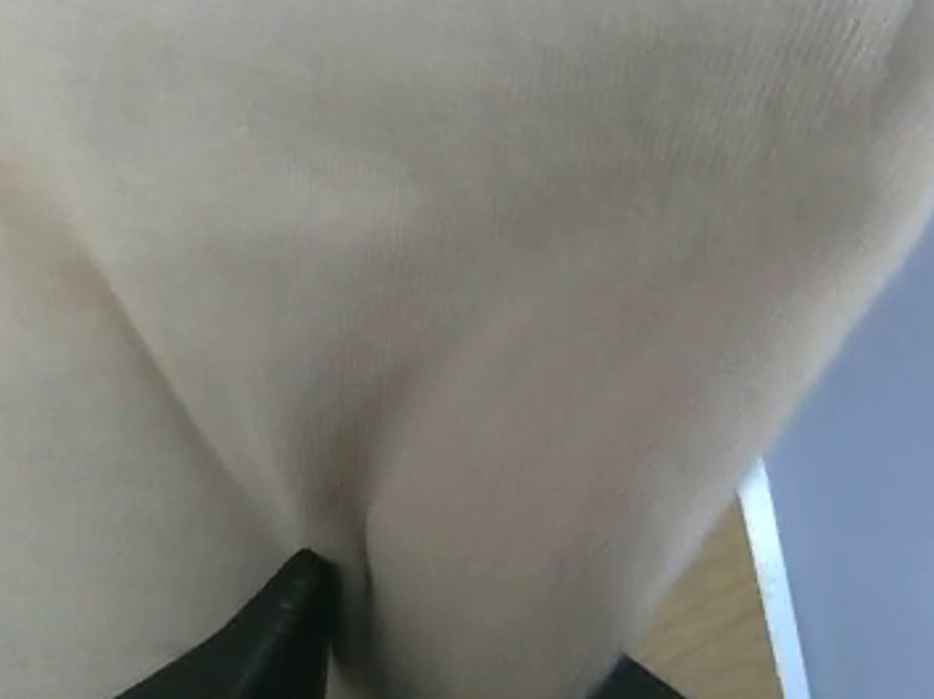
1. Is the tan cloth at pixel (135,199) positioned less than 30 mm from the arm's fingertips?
nope
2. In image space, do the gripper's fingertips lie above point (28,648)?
yep
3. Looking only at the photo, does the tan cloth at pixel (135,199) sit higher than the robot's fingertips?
yep
